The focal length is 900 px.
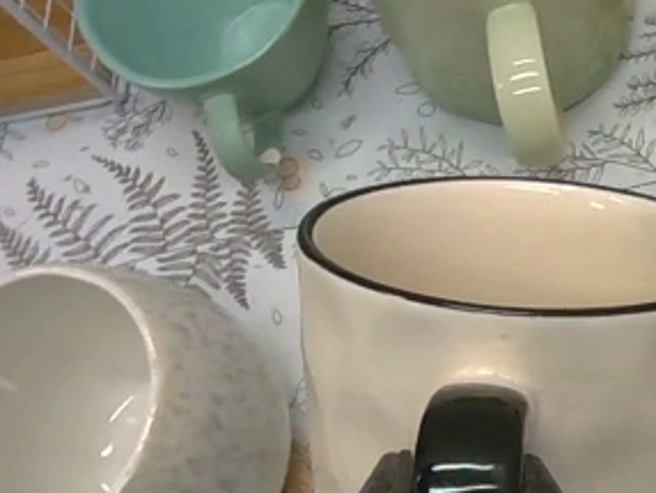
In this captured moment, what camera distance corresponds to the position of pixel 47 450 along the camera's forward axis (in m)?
0.30

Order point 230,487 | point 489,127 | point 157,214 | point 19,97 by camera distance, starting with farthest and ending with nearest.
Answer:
point 19,97 → point 157,214 → point 489,127 → point 230,487

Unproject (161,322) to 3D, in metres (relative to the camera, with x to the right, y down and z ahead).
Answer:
(-0.042, 0.020, 0.243)

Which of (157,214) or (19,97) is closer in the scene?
(157,214)

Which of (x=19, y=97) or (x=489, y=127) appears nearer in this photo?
(x=489, y=127)

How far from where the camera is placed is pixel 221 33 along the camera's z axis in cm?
36.8

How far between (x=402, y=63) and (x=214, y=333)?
14.0cm

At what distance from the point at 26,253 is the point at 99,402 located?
78 millimetres

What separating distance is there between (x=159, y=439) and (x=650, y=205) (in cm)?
13.0

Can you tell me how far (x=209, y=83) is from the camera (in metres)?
0.29

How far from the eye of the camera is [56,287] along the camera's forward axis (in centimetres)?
26.1

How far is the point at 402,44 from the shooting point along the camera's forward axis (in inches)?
11.68

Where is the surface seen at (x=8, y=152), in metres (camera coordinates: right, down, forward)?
(-0.127, -0.036, 0.396)

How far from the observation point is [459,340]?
0.14 m

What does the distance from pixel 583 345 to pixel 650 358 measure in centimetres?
1.3

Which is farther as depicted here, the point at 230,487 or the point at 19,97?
the point at 19,97

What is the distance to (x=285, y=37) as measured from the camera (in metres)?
0.29

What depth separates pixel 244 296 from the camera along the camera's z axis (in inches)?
13.10

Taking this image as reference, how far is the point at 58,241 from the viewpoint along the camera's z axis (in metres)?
0.37

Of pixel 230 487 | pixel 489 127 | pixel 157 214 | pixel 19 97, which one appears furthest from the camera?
pixel 19 97

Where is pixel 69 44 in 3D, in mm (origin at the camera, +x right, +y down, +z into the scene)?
(-94, -74, 368)

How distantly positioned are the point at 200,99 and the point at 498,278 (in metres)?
0.15
